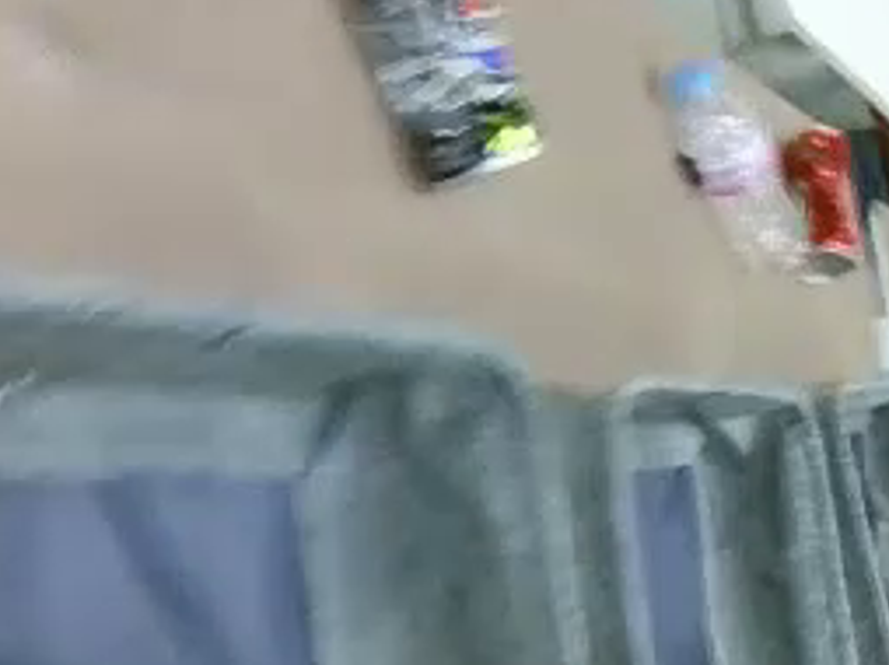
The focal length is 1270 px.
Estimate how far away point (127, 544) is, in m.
0.382
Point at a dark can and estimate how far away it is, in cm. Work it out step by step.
Position in the image: (449, 57)
Edges: (376, 84), (507, 35)
Size in pixels = √((507 - 376)² + (84 - 35)²) = 140 px
True size ≈ 6.4 cm
Depth = focal length × true size / size in pixels = 1270 × 6.4 / 140 = 58.1 cm
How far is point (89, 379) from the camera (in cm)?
36.0
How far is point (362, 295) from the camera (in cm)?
51.8
